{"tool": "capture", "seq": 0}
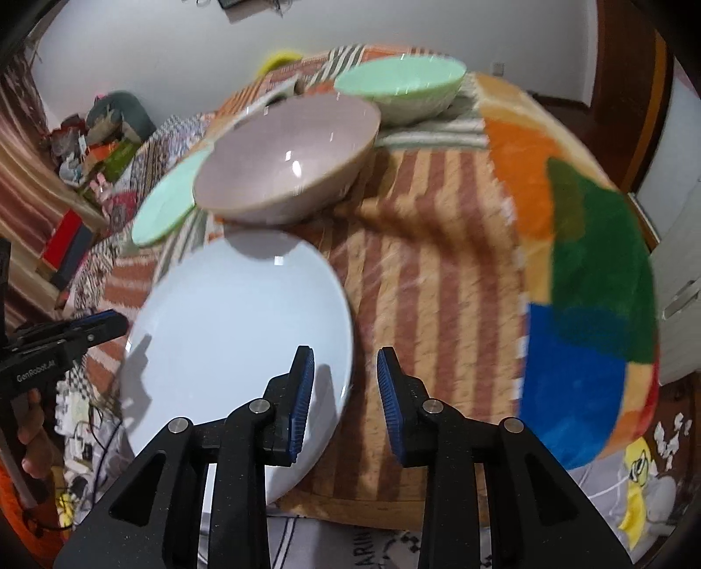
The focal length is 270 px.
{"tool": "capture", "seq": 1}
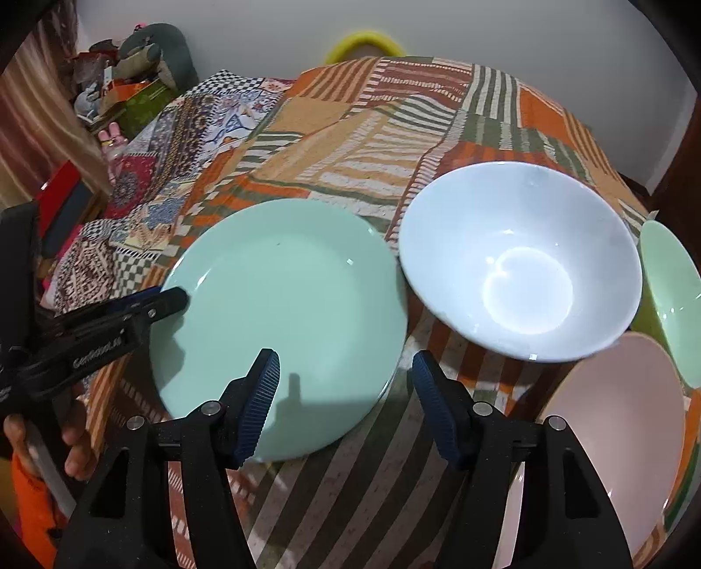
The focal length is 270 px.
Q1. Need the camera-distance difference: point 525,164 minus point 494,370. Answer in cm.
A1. About 2.3 centimetres further away.

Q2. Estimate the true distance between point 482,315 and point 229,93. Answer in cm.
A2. I get 77.8 centimetres.

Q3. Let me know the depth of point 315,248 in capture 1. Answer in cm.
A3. Looks like 19.2 centimetres.

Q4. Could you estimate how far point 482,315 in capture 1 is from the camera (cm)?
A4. 14.1 centimetres or so.

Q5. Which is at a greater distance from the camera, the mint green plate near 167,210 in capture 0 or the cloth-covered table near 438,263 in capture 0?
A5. That's the mint green plate.

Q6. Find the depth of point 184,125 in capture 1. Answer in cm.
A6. Its depth is about 53.9 centimetres.

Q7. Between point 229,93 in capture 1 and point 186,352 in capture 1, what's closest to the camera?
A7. Point 186,352 in capture 1 is the nearer one.

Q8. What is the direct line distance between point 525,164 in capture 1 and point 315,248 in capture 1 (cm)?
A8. Around 16.5 centimetres.

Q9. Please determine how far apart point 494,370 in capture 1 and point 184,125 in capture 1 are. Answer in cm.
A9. Estimated: 82.0 centimetres.

